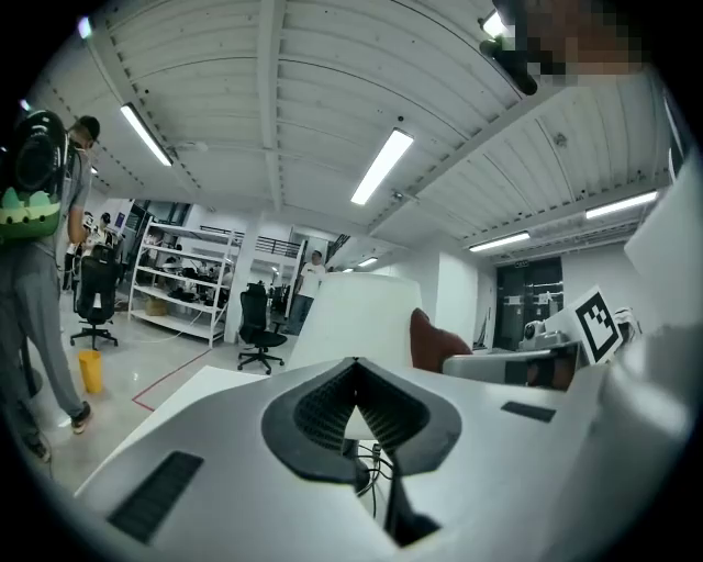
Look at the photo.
Comparing how far pixel (293, 213) and the cloth located at (436, 340) are from the camera, the farther is pixel (293, 213).
Measured from the camera, the shade located at (357, 319) is 0.17 m away.
The depth of pixel (212, 186) is 2.45 m.
The Euclidean distance from the shade located at (357, 319) to pixel (444, 350) measures 0.09 m.
Pixel (283, 203) is more remote from the camera than pixel (444, 350) by 2.93 m.
Relative to the camera, pixel (490, 282) sits at a depth of 3.49 m.
In camera coordinates, pixel (287, 212) has a depth of 3.10 m.
